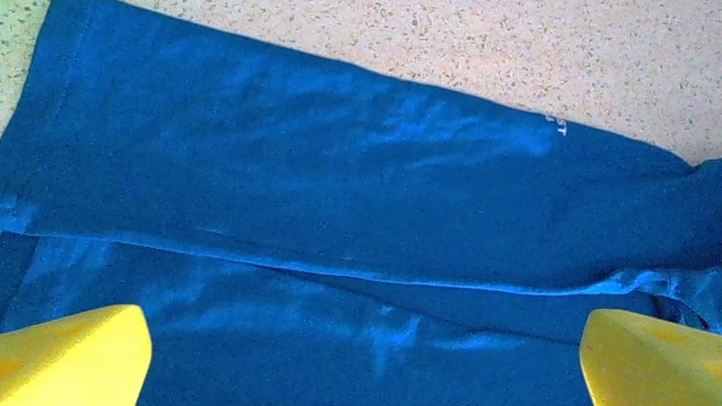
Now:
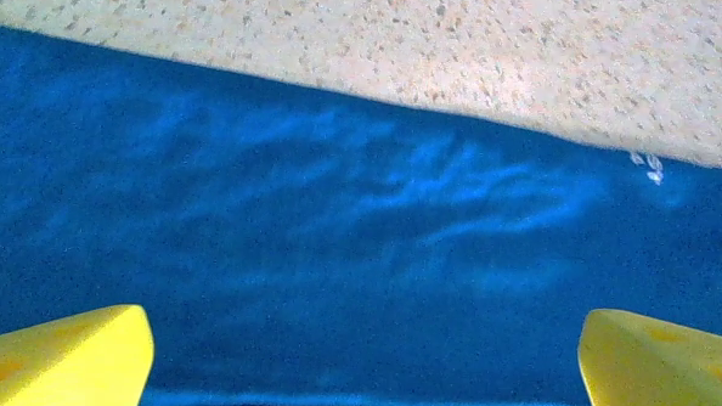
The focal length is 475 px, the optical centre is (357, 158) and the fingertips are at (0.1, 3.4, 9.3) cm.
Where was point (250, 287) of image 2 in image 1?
[295, 190]
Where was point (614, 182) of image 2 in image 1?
[535, 132]
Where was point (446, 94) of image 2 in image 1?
[421, 74]
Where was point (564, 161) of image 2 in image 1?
[502, 115]
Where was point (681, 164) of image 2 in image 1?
[580, 126]
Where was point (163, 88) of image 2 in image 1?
[242, 52]
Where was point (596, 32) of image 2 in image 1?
[515, 43]
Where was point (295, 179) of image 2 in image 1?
[325, 118]
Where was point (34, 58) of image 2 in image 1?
[162, 29]
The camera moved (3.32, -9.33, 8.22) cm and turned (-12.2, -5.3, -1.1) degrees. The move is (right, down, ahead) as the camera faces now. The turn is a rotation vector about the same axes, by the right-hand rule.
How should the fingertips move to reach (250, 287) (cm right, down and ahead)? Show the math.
Match in image 1: (295, 190)
Lens distortion: small
With the camera's turn undone = (295, 190) rotated by (12.2, 5.3, 1.1) degrees = (339, 88)
Parallax in y = 88 - 287 = -199 px
Pixels from centre = 88 - 158 = -70 px
Depth = (focal length * move down - pixels from centre * move ahead) / parallax = (475 * (-9.33) - (-70) * 8.22) / (-199) = (-4431.75 - (-575.4)) / (-199) = -3856.35 / (-199) = 19.4 cm
Right of the camera = (x - centre x) * depth / focal length = (250 - 357) * 19.4 / 475 = -4.4 cm
Down from the camera = (y - centre y) * depth / focal length = (287 - 158) * 19.4 / 475 = 5.3 cm
From the fingertips = (right, down, depth) - fingertips = (-4.4, 5.3, 19.4) - (0.1, 3.4, 9.3) = (-4.5, 1.9, 10.1) cm
Between the fingers? no
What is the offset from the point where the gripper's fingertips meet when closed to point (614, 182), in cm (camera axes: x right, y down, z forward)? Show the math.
Match in image 1: (535, 132)
Lens distortion: small
With the camera's turn undone = (535, 132) rotated by (12.2, 5.3, 1.1) degrees = (596, 29)
Parallax in y = 29 - 182 = -153 px
Pixels from centre = 29 - 158 = -129 px
Depth = (focal length * move down - pixels from centre * move ahead) / parallax = (475 * (-9.33) - (-129) * 8.22) / (-153) = (-4431.75 - (-1060.38)) / (-153) = -3371.37 / (-153) = 22.0 cm
Right of the camera = (x - centre x) * depth / focal length = (614 - 357) * 22.0 / 475 = 11.9 cm
Down from the camera = (y - centre y) * depth / focal length = (182 - 158) * 22.0 / 475 = 1.1 cm
From the fingertips = (right, down, depth) - fingertips = (11.9, 1.1, 22.0) - (0.1, 3.4, 9.3) = (11.8, -2.3, 12.7) cm
Between the fingers? no
